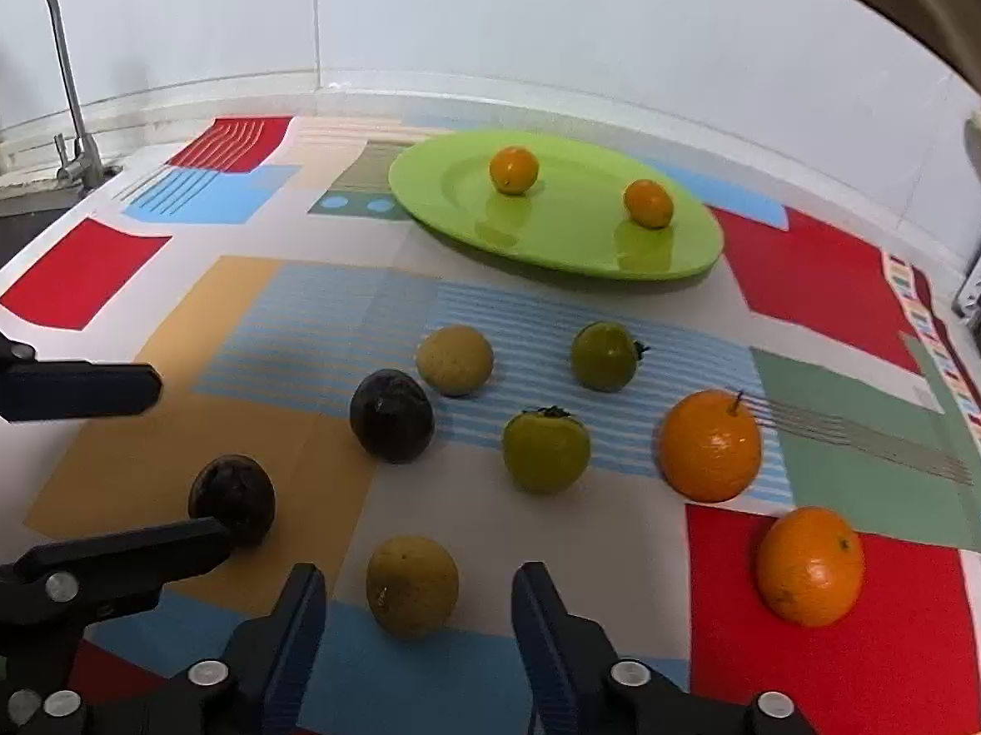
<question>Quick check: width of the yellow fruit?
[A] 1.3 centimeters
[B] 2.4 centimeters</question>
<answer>[B] 2.4 centimeters</answer>
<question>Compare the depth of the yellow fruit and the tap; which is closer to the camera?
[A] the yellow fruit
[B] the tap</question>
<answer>[A] the yellow fruit</answer>
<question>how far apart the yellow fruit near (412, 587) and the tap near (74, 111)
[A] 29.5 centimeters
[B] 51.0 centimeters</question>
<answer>[B] 51.0 centimeters</answer>
